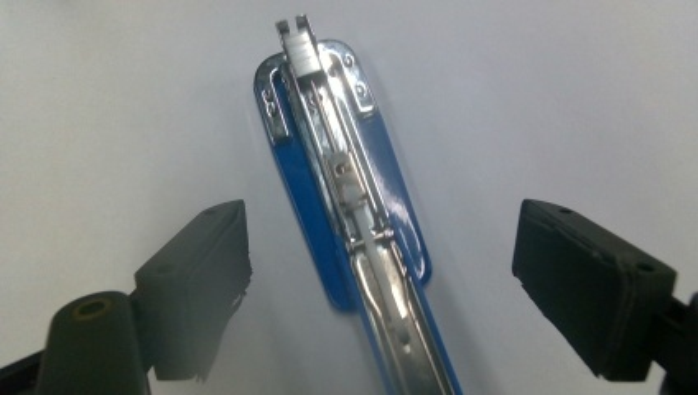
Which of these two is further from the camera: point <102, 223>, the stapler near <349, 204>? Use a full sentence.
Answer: In terms of distance to the camera, between point <102, 223> and the stapler near <349, 204> the larger belongs to point <102, 223>.
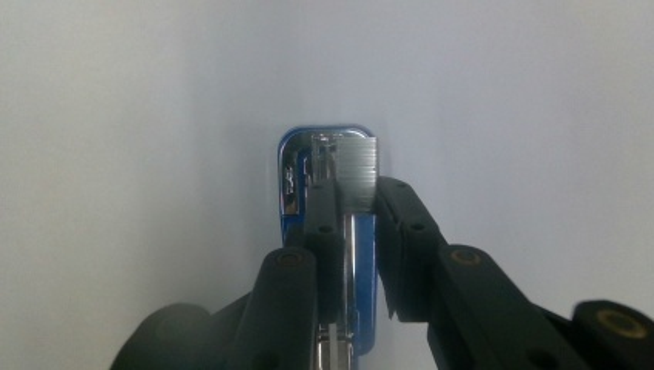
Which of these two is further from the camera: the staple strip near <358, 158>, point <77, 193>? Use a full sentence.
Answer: In terms of distance to the camera, between the staple strip near <358, 158> and point <77, 193> the larger belongs to point <77, 193>.
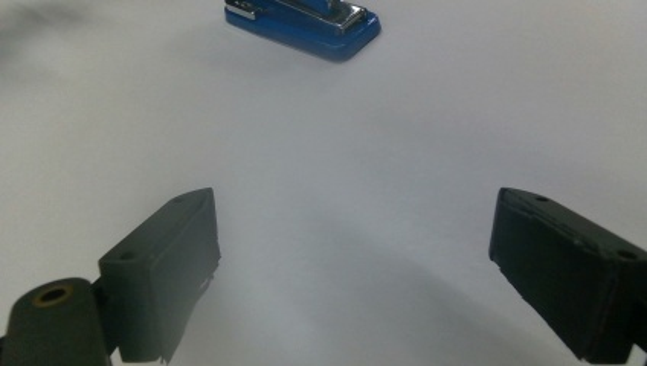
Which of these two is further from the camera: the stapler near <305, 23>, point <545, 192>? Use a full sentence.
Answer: In terms of distance to the camera, between the stapler near <305, 23> and point <545, 192> the larger belongs to the stapler near <305, 23>.
